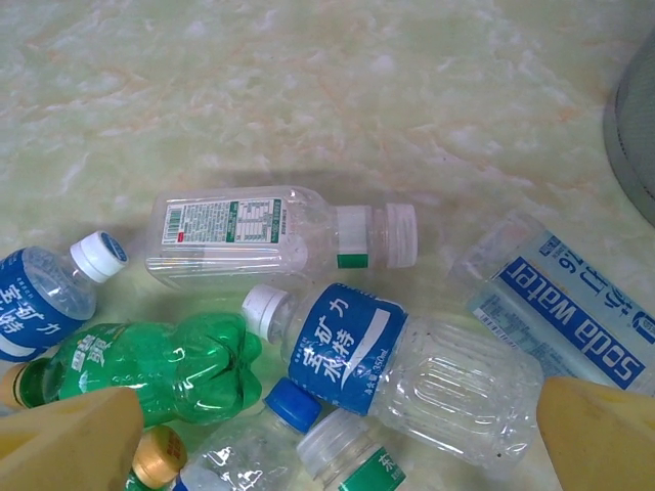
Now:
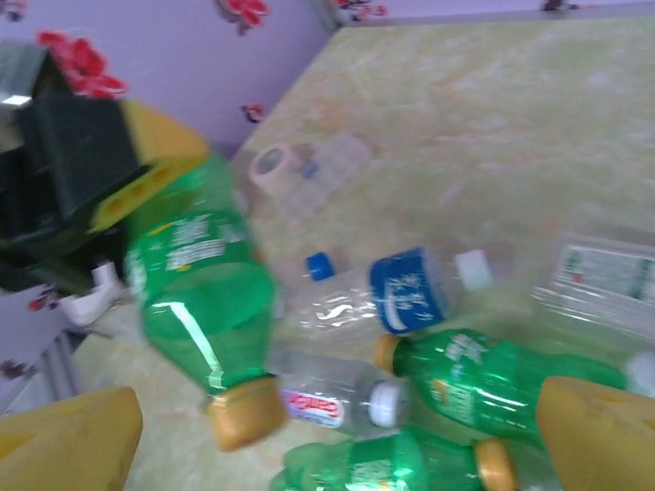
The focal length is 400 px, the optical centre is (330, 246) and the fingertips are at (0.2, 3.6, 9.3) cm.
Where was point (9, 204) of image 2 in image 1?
out of view
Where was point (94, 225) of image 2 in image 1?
out of view
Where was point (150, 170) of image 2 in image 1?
out of view
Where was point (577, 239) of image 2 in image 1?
[176, 198]
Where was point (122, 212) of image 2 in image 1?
out of view
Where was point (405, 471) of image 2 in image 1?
out of view
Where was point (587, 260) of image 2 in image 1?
[187, 216]
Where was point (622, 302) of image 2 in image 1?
[221, 249]
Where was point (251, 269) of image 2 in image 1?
out of view
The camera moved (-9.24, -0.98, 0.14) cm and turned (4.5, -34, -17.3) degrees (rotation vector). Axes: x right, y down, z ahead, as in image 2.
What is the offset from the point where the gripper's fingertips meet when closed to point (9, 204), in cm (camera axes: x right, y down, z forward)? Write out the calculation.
In image 1: out of view, so can't triangulate
Estimated depth ≈ 15.5 cm
Right of the camera ≈ -12.6 cm
Down from the camera ≈ -1.7 cm
From the fingertips = (right, down, depth) − fingertips = (-12.6, -1.7, 15.5) − (0.2, 3.6, 9.3) = (-12.8, -5.3, 6.2) cm
Is that point where the fingertips would close? no
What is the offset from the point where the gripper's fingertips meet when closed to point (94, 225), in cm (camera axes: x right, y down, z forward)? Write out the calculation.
In image 1: out of view, so can't triangulate
Estimated depth ≈ 16.8 cm
Right of the camera = (x − centre x) × depth ÷ focal length = (94 − 330) × 16.8 ÷ 400 = -9.9 cm
Down from the camera = (y − centre y) × depth ÷ focal length = (225 − 246) × 16.8 ÷ 400 = -0.9 cm
From the fingertips = (right, down, depth) − fingertips = (-9.9, -0.9, 16.8) − (0.2, 3.6, 9.3) = (-10.1, -4.5, 7.5) cm
Is that point where the fingertips would close? no
